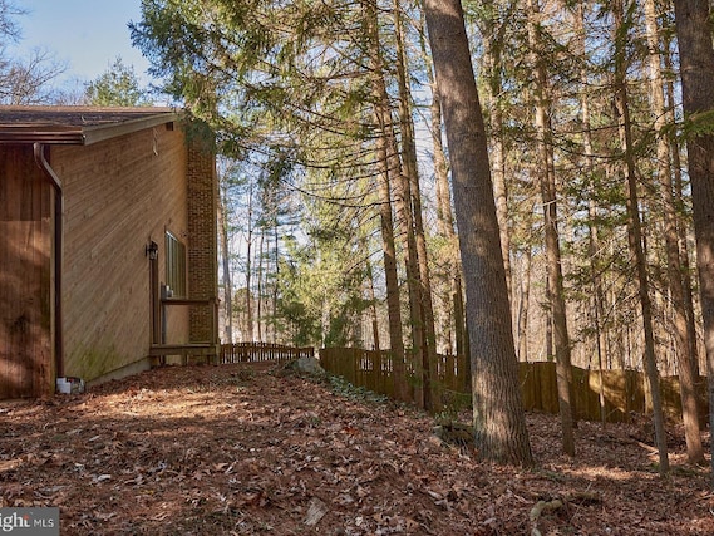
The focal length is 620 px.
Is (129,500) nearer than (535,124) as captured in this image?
Yes

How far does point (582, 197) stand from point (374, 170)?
5294 mm

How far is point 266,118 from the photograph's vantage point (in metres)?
10.7

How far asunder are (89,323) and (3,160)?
8.19 feet

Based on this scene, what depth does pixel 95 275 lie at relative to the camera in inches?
369

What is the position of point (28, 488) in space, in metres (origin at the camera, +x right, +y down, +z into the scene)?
(-2.21, 1.49, 4.23)

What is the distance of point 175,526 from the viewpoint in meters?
3.71

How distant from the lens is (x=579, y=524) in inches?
191

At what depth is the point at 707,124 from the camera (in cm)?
576

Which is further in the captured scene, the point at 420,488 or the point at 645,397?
the point at 645,397

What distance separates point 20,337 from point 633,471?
8684 millimetres

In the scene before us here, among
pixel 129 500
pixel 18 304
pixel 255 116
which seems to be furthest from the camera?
pixel 255 116

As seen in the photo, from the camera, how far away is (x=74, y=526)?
3.65 meters

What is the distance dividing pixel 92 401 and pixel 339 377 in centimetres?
731

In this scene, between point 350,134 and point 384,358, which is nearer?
point 350,134

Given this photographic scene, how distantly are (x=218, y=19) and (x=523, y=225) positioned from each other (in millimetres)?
7436

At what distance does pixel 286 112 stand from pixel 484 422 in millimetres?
6411

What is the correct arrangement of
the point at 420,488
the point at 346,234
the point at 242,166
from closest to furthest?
the point at 420,488
the point at 346,234
the point at 242,166

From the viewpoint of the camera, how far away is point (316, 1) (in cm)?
1069

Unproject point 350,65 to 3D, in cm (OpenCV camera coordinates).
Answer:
(-12, -378, 1159)

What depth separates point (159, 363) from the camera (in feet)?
45.6

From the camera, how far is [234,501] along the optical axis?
4094 millimetres

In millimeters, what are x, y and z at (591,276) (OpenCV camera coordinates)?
(3790, 142, 9884)
